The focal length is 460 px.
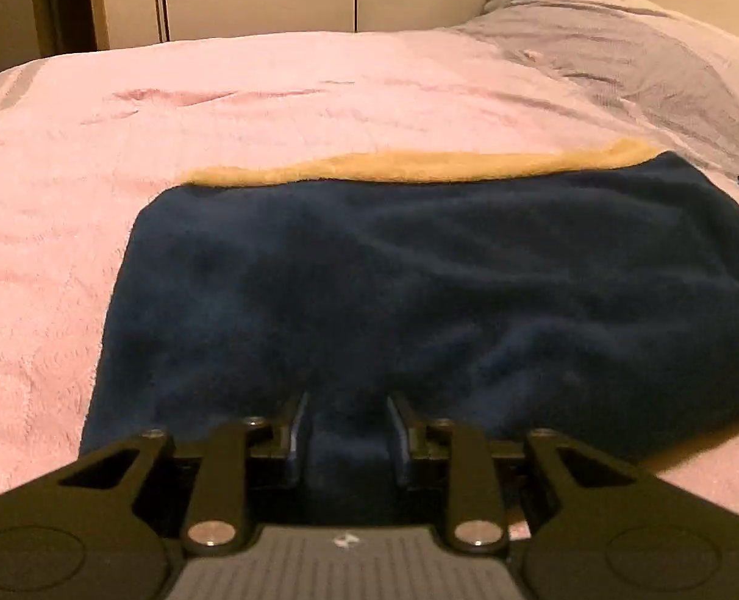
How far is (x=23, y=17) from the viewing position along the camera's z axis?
5.924 ft

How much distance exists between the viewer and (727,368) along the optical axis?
0.169 metres

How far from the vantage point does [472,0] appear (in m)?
1.781

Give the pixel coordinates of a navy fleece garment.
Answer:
[447, 294]

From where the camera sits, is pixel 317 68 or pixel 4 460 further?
pixel 317 68

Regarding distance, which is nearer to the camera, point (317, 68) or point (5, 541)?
point (5, 541)

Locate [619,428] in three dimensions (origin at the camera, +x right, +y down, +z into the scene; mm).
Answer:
(98, 50, 158)

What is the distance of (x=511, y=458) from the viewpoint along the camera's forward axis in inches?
3.44

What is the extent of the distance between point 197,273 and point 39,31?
3.075 meters

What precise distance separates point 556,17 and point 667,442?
3.635ft

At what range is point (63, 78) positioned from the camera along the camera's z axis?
27.61 inches

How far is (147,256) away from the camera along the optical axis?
19.6 centimetres

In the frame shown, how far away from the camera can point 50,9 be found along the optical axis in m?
1.941

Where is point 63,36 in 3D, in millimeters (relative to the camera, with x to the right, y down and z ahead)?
(-1933, -1701, 2123)

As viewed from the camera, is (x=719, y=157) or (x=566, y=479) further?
(x=719, y=157)

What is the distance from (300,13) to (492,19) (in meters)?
0.987

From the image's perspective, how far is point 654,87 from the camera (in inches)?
26.60

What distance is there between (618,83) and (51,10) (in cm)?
307.9
